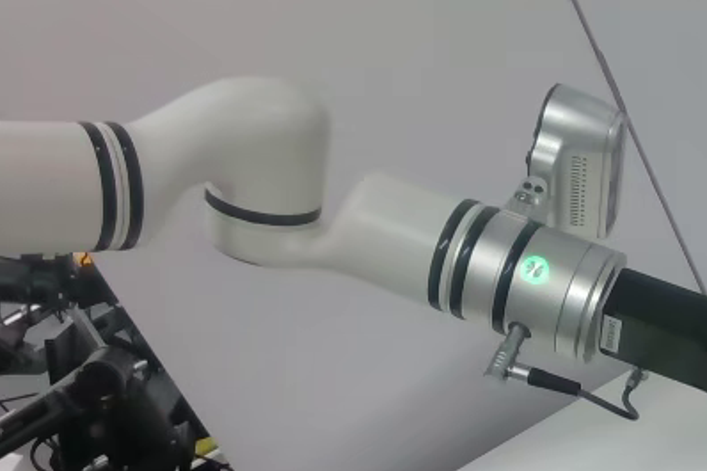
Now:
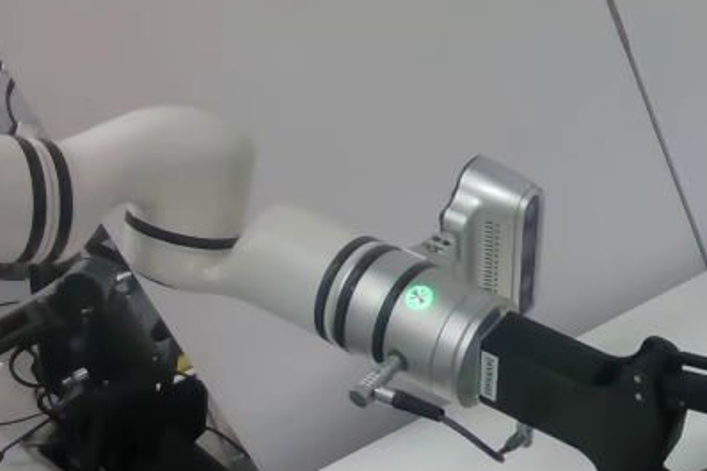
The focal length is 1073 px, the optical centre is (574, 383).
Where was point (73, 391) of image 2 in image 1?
out of view
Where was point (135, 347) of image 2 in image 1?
[154, 432]
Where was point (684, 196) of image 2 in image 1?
[687, 250]
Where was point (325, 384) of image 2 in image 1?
[345, 452]
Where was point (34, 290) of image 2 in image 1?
[53, 381]
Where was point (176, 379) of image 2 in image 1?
[194, 463]
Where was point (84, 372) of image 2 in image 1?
[104, 459]
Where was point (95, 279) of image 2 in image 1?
[113, 367]
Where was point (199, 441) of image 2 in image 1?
out of view
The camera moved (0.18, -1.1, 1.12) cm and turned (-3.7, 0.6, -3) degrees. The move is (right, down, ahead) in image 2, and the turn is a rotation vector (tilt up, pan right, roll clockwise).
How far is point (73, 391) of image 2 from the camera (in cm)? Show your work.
Same point in image 1: out of view, so can't triangulate
Depth by eye ≈ 149.1 cm
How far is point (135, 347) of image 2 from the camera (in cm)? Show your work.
Same point in image 1: (154, 432)
Lens distortion: small
Corrected for the turn = (154, 432) rotated by (3.7, -0.6, 3) degrees = (141, 340)
Shift in y = 340 - 347 = -7 px, too small to triangulate
Depth by eye ≈ 150.8 cm
